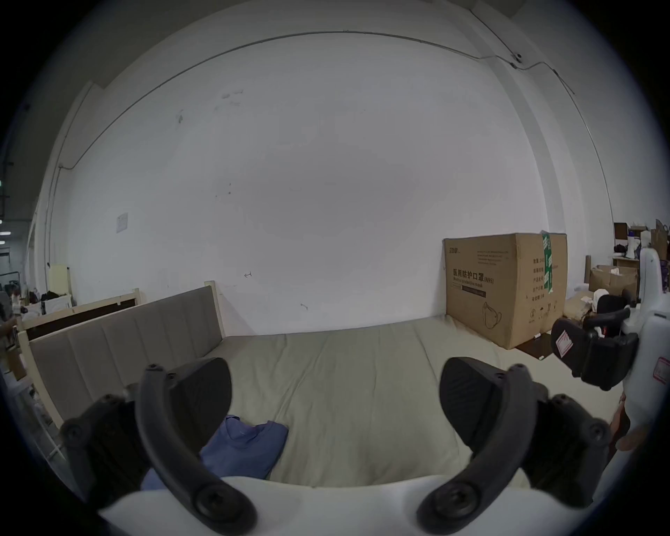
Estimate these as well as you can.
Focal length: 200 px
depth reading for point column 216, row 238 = 113.5 cm.
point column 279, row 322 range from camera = 118.1 cm.
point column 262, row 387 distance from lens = 62.2 cm.
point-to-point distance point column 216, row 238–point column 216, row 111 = 108.1 cm.
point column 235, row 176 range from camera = 110.8 cm.
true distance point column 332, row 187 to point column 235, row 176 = 64.7 cm.
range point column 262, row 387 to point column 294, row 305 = 59.7 cm.
